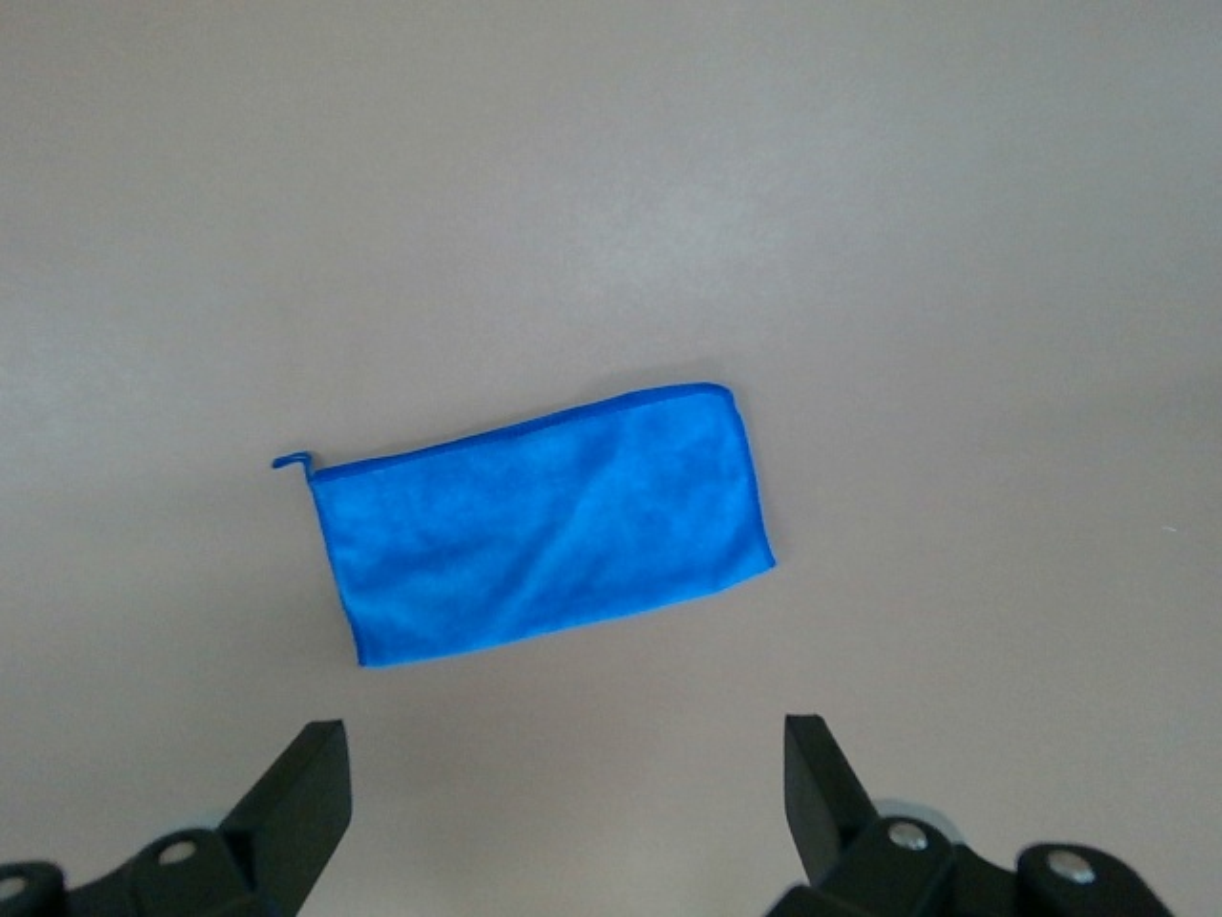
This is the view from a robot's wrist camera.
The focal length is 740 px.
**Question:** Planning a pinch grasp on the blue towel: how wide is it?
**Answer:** The blue towel measures 14.8 centimeters across.

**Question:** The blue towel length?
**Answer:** The longest visible dimension of the blue towel is 29.5 centimeters.

